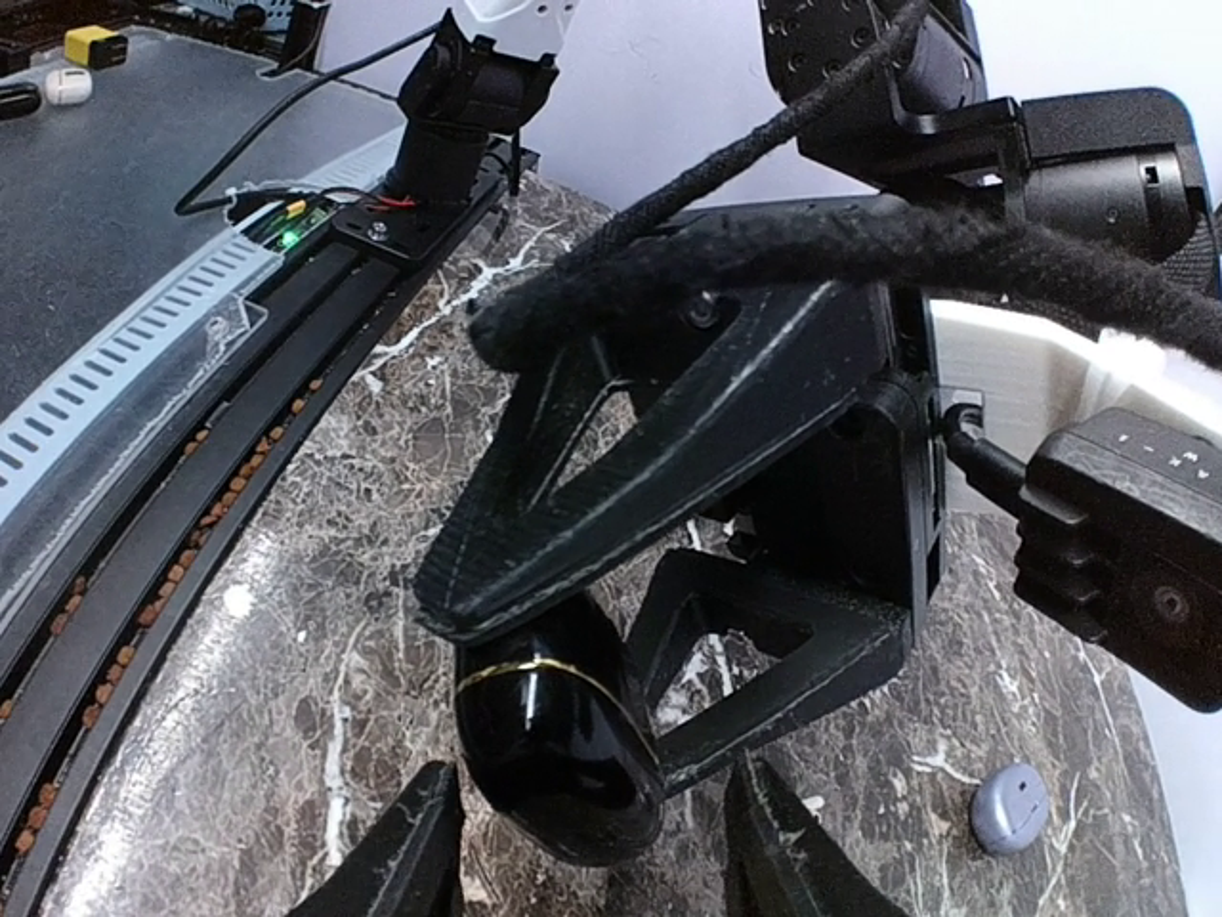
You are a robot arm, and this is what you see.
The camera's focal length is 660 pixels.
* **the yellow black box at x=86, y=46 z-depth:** 40.3 cm
